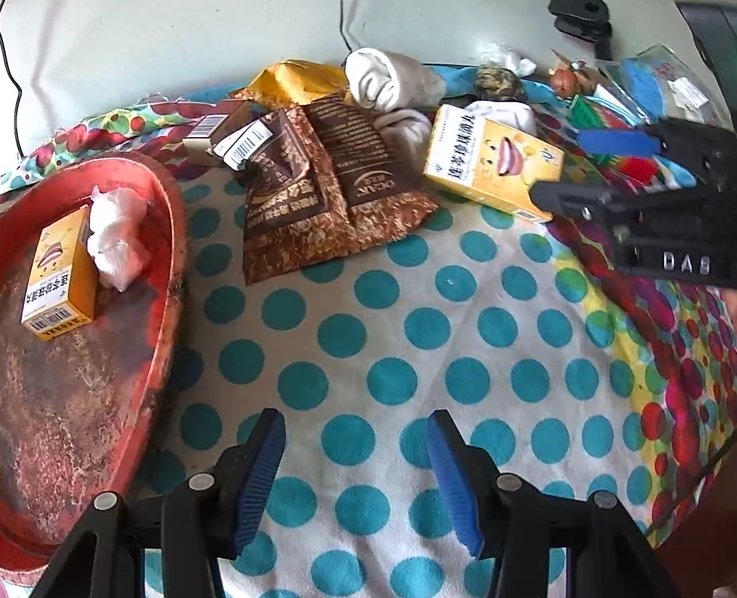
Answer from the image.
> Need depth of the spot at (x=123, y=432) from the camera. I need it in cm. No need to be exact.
The camera is 14 centimetres from the spot at (x=123, y=432).
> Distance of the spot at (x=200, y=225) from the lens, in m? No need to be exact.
Somewhere near 0.21 metres.
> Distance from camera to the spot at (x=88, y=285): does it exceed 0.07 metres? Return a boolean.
true
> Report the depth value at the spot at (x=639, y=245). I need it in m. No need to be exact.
That's 0.10 metres.
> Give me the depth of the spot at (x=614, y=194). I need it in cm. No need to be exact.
Approximately 12 centimetres.
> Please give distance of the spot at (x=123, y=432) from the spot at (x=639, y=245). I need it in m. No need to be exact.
Around 0.26 metres.
